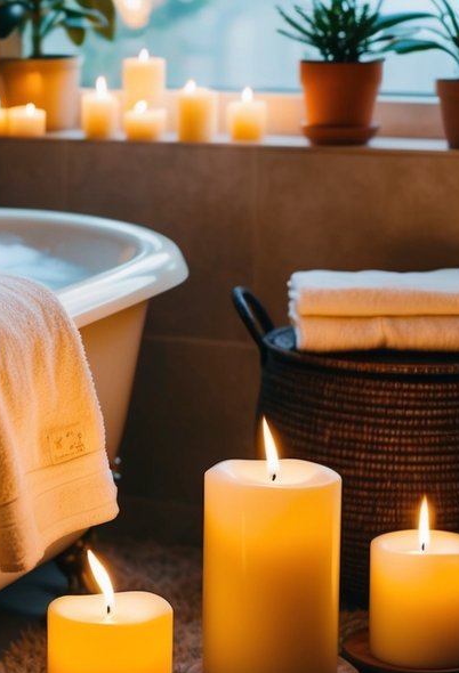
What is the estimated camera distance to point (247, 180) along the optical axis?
9.96 ft

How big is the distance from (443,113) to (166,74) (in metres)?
0.72

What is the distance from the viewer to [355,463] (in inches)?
98.7

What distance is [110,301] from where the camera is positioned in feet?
7.57

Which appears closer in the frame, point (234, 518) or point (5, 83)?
point (234, 518)

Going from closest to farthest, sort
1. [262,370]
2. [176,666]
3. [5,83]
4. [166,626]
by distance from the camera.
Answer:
[166,626] → [176,666] → [262,370] → [5,83]

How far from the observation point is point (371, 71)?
9.78 feet

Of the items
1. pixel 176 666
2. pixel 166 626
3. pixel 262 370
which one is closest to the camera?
pixel 166 626

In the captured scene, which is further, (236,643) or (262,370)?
(262,370)

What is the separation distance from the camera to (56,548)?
248cm

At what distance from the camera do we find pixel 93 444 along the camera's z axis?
2.12 metres

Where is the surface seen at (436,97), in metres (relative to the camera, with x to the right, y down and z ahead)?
(0.43, -0.49, 3.19)

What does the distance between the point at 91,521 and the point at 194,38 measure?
1.54 meters

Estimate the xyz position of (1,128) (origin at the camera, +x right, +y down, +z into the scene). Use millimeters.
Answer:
(-485, -443, 3248)

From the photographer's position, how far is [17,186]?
3239 millimetres

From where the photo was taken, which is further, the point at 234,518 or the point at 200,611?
the point at 200,611

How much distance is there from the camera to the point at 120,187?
10.3ft

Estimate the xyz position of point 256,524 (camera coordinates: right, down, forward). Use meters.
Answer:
(0.03, 0.25, 2.05)

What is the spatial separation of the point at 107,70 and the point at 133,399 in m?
0.78

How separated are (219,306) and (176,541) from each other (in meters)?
0.48

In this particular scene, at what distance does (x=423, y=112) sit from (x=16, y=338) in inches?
58.1

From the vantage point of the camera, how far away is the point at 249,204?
3045 mm

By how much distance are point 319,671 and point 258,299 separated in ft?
3.39
